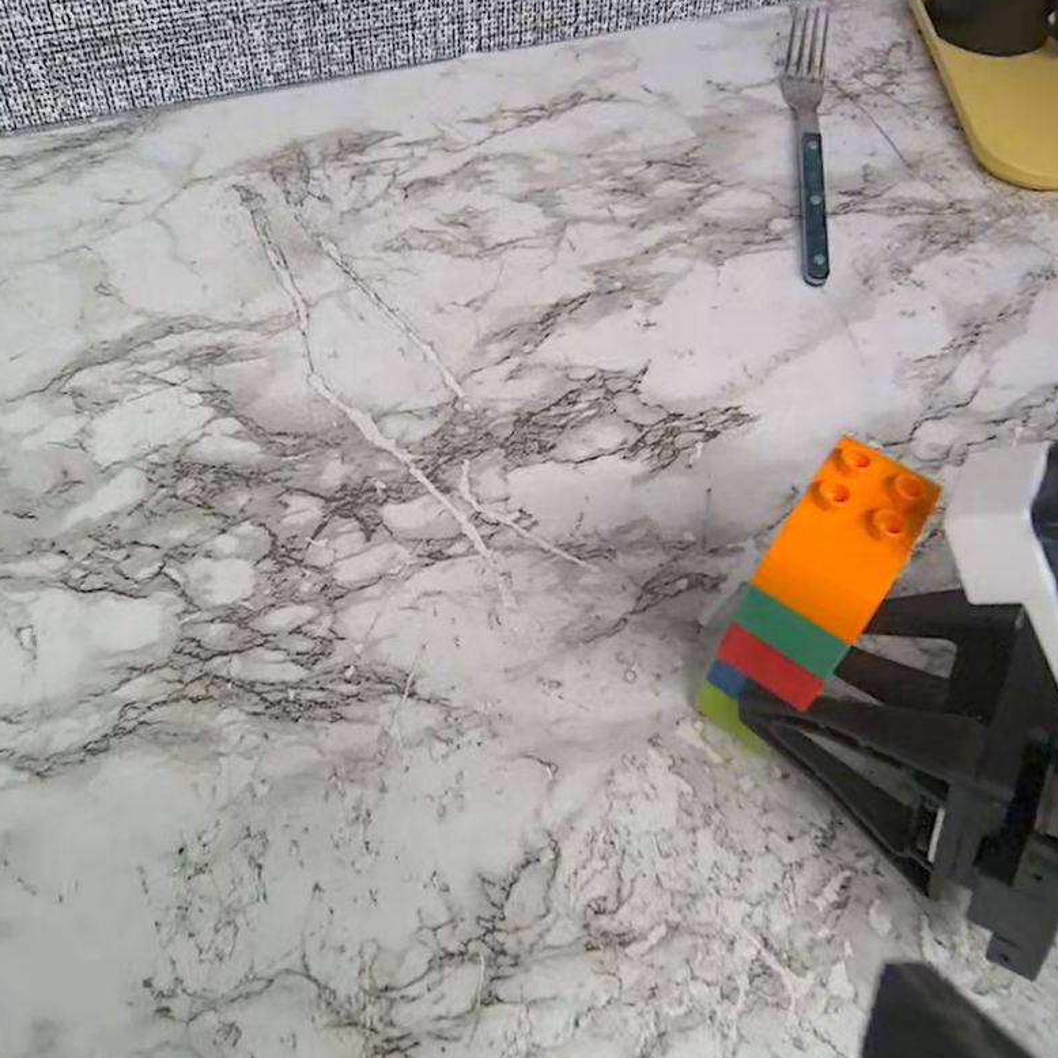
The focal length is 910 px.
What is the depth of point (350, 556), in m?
0.378
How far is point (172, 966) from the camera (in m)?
0.296
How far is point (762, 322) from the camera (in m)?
0.446
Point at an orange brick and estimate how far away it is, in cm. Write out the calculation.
Location: (827, 571)
Endpoints: (801, 614), (895, 463)
Apparent span = √((895 − 801)² + (614 − 463)²) = 178 px
Real span ≈ 4.7 cm
Distance = focal length × real span / apparent span = 910 × 4.7 / 178 = 24.0 cm
